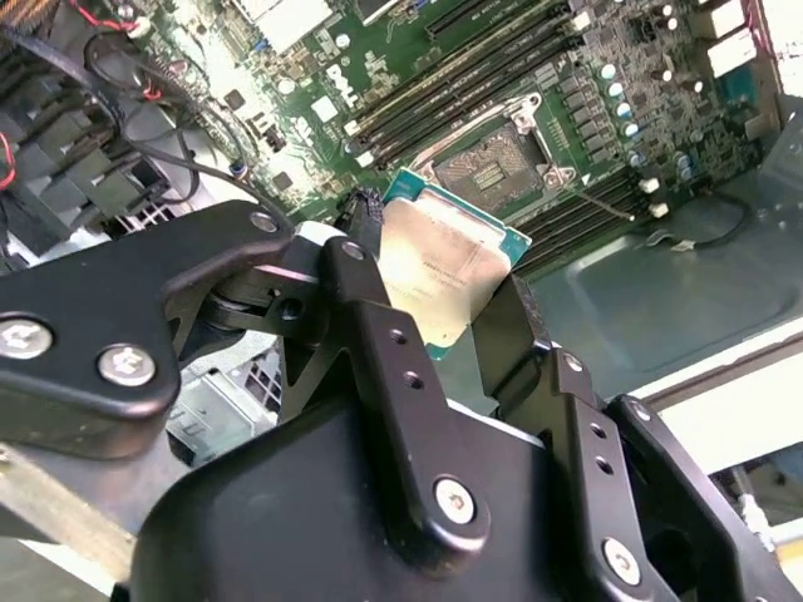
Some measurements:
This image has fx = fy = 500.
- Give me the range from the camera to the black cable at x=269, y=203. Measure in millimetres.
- about 343 mm
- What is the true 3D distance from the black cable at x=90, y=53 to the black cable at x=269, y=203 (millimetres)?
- about 133 mm
